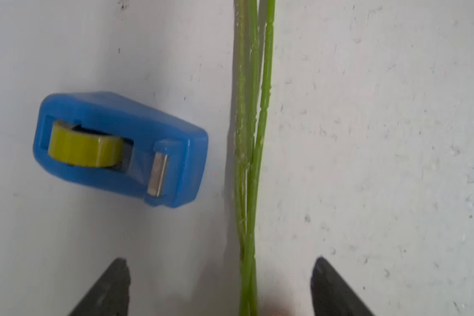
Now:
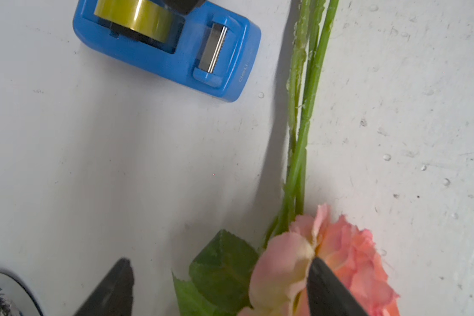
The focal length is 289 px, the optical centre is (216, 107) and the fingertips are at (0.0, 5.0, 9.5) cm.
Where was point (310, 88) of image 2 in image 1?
[251, 199]
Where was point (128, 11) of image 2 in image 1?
[77, 151]
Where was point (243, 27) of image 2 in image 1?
[186, 143]
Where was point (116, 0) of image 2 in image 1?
[66, 142]
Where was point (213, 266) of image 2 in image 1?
out of view
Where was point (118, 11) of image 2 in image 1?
[68, 152]
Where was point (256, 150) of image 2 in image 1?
[216, 245]
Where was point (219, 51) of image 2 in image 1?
[164, 176]
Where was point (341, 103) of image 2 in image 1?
[286, 201]
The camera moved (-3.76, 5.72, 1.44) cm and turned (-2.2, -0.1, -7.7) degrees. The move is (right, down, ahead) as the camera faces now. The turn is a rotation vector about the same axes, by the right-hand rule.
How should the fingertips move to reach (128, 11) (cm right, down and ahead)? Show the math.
In image 1: (77, 151)
Lens distortion: small, but non-square pixels can throw off triangulation
Depth by eye: about 16.4 cm
Right of the camera: about -5.0 cm
Down from the camera: about -5.1 cm
From the fingertips = (right, down, depth) - fingertips = (-5.0, -5.1, 16.4) - (0.0, 5.0, 9.5) = (-5.0, -10.1, 6.9) cm
Would closing now pinch that exact spot? no
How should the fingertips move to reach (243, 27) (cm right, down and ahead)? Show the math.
In image 1: (186, 143)
Lens distortion: small, but non-square pixels can throw off triangulation
Depth by eye: about 17.3 cm
Right of the camera: about 1.6 cm
Down from the camera: about -4.5 cm
From the fingertips = (right, down, depth) - fingertips = (1.6, -4.5, 17.3) - (0.0, 5.0, 9.5) = (1.6, -9.5, 7.8) cm
Would closing now pinch that exact spot? no
